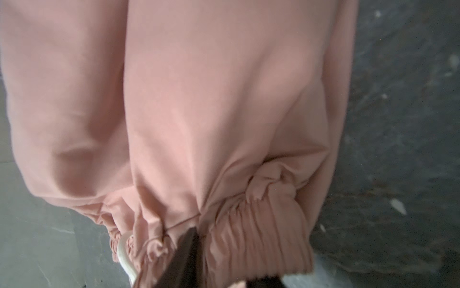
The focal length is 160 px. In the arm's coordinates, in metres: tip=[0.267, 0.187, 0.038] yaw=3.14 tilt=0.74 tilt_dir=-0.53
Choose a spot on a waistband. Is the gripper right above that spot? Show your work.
Waistband: at (259, 231)
Where the gripper would land: (242, 215)
Offset right in the image: about 0.029 m
Offset up in the image: about 0.019 m, after correcting for the viewing angle (in raw pixels, the point is below the landing spot)
Image right, in the arm's axes = (cos(yaw), sin(yaw)) = (cos(3.14), sin(3.14)) = (-1.000, 0.002)
Image up, in the arm's axes = (-sin(yaw), cos(yaw)) = (-0.002, -1.000)
Move = offset right * image right + offset up * image up = 0.029 * (-1.000, 0.002) + 0.019 * (-0.002, -1.000) = (-0.029, -0.019) m
New position = tip + move = (0.267, 0.187) + (-0.029, -0.019) = (0.238, 0.168) m
Distance to move = sqrt((-0.029)^2 + (-0.019)^2) = 0.035 m
Lined up (within 0.02 m)? 0.035 >= 0.02, so no
